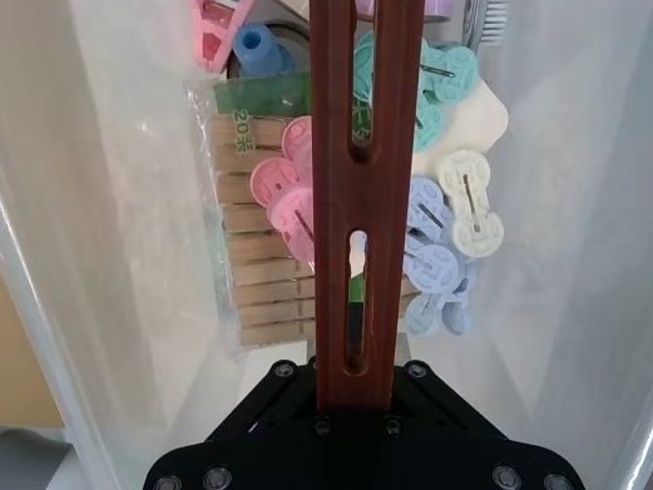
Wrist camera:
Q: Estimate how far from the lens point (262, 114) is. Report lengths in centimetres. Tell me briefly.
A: Point (262, 114) appears at a camera distance of 22.3 centimetres.
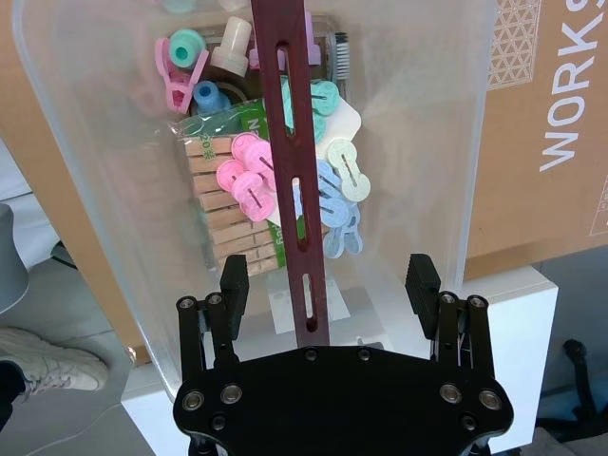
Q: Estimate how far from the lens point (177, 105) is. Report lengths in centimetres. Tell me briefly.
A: Point (177, 105) appears at a camera distance of 27.7 centimetres.
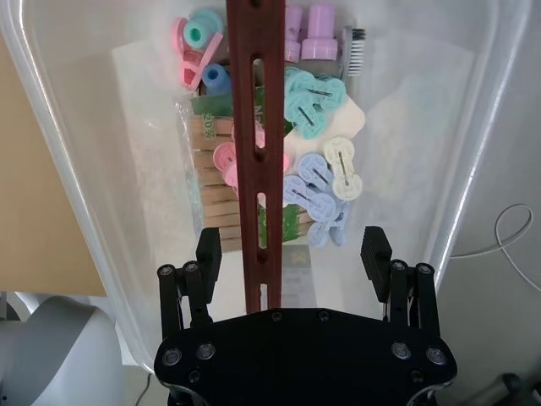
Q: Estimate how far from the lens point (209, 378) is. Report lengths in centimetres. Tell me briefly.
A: Point (209, 378) appears at a camera distance of 10.1 centimetres.
